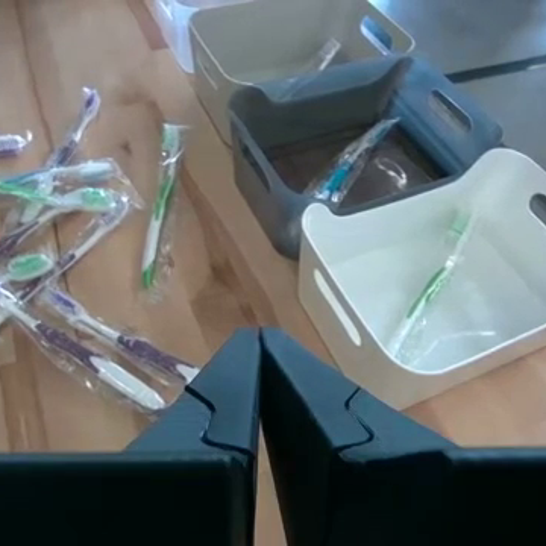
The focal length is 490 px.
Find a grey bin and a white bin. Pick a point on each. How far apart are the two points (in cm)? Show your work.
Grey bin: at (291, 134), depth ≈ 47.4 cm
White bin: at (534, 282), depth ≈ 38.6 cm
Offset across the image ≈ 22.8 cm
Depth offset = 47.4 - 38.6 = 8.8 cm
Total distance = √(offset across the image² + depth offset²) = √(22.8² + 8.8²) = 24.4 cm
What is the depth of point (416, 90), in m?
0.457
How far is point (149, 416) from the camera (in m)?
0.324
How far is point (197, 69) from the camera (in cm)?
49.2
